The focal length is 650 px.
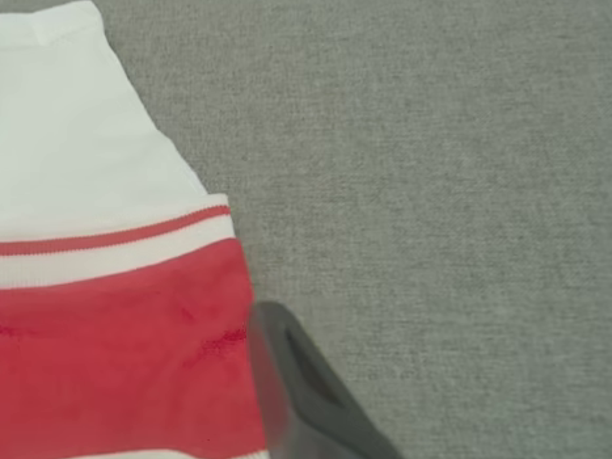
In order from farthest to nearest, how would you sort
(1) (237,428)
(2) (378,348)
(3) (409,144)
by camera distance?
(3) (409,144), (2) (378,348), (1) (237,428)

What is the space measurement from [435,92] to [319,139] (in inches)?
1.70

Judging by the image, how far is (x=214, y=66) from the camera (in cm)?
23.8

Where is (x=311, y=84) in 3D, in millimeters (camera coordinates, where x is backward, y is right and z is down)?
(-233, 1, -49)

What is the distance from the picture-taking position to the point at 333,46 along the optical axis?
0.810ft

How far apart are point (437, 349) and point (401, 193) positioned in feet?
0.164

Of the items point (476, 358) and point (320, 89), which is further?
point (320, 89)

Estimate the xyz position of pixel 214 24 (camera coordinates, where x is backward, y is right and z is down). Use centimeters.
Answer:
(-25.5, -3.5, -7.9)

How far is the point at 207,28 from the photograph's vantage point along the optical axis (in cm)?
25.4

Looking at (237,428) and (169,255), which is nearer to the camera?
(237,428)

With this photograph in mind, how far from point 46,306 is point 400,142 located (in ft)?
0.390

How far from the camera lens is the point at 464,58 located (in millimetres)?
246

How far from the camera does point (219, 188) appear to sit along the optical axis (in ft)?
0.658

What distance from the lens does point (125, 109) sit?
21.1 cm

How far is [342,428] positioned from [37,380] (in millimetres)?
100

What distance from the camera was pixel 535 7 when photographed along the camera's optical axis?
26.9 cm

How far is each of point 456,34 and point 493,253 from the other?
9.5 cm

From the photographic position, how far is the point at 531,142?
0.222m

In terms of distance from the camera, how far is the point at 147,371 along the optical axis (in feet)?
0.516

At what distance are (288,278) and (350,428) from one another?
0.329 feet

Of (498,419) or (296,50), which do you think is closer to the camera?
(498,419)

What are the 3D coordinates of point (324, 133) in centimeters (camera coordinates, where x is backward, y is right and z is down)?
(-21.8, 0.5, -3.0)

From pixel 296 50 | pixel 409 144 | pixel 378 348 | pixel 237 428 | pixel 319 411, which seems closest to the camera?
pixel 319 411
